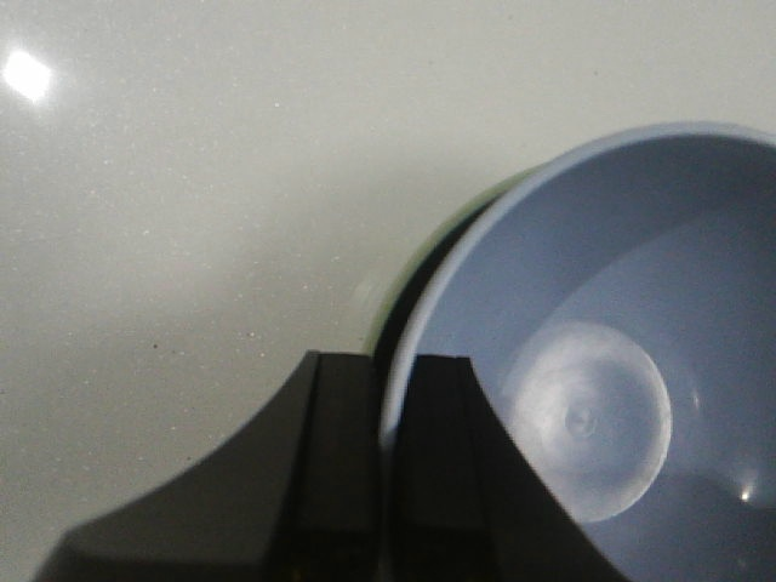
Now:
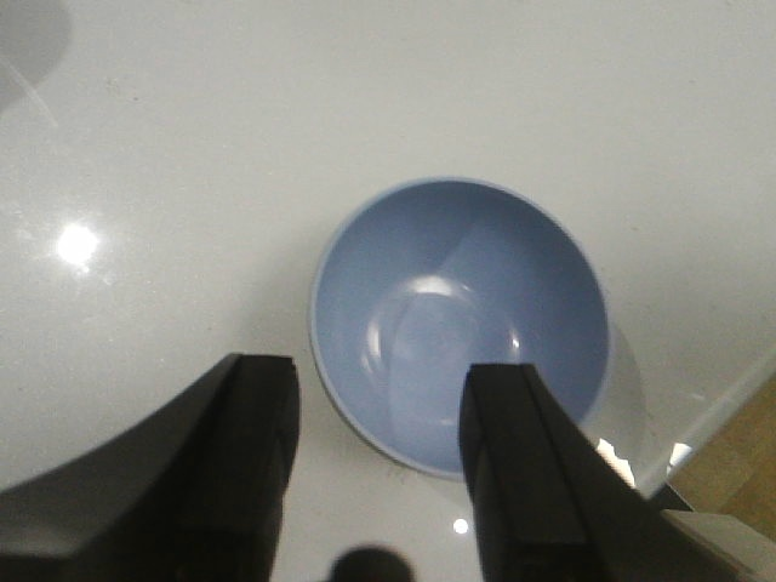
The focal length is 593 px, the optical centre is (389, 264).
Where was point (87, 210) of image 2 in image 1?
out of view
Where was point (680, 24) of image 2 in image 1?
out of view
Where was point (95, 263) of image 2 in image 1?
out of view
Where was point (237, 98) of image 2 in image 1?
out of view
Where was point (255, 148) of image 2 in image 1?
[274, 30]
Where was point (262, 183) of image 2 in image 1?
[283, 102]
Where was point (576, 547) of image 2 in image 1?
on the gripper
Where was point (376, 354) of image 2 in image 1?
hidden
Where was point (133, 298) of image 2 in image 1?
[31, 299]
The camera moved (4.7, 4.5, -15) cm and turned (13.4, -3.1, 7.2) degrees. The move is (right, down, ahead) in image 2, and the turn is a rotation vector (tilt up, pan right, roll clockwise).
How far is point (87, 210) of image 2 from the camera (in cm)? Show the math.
In image 1: out of view, so can't triangulate
Estimated depth ~ 33.5 cm
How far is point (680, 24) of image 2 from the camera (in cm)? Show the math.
In image 1: out of view, so can't triangulate
Estimated depth ~ 38.8 cm
